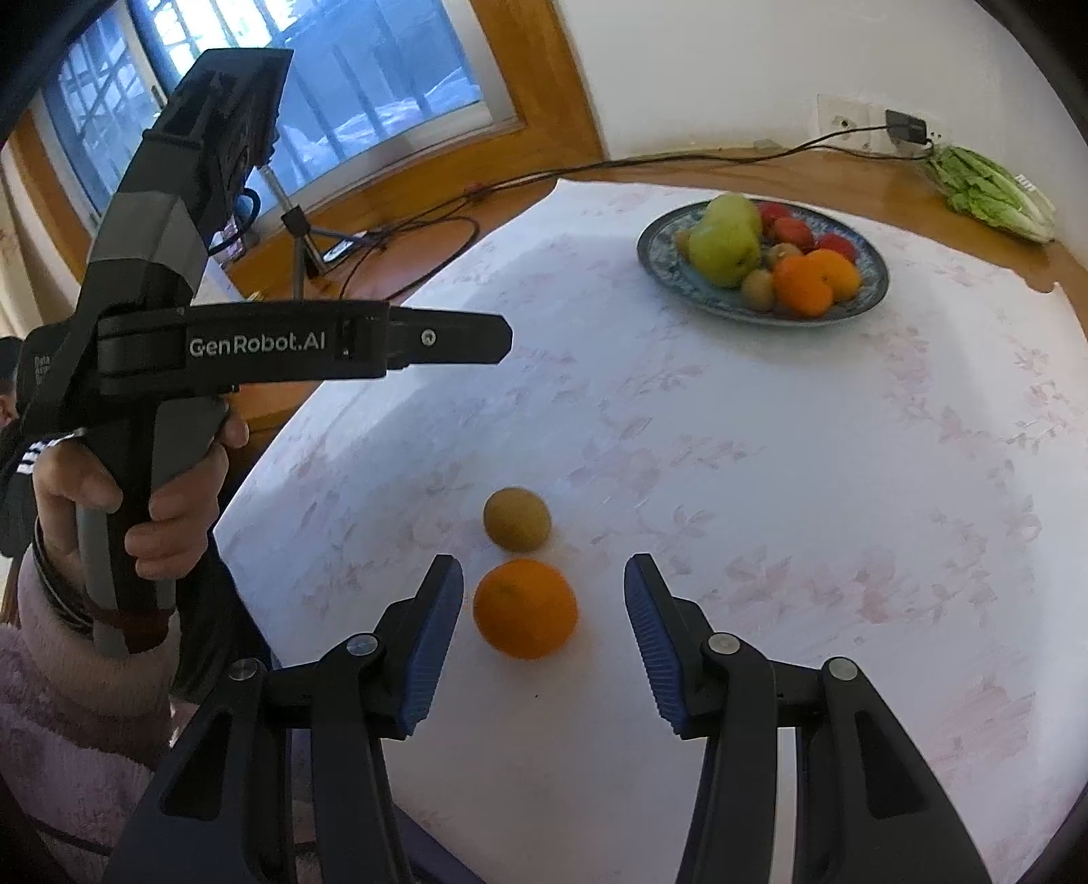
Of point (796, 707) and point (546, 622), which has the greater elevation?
point (796, 707)
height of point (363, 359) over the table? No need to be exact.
about 108 mm
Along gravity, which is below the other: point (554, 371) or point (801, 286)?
point (554, 371)
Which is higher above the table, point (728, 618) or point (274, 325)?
point (274, 325)
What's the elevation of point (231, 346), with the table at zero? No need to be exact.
about 130 mm
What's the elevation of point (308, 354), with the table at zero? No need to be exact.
about 117 mm
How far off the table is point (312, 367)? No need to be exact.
about 114 mm
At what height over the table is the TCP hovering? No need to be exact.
about 32 mm
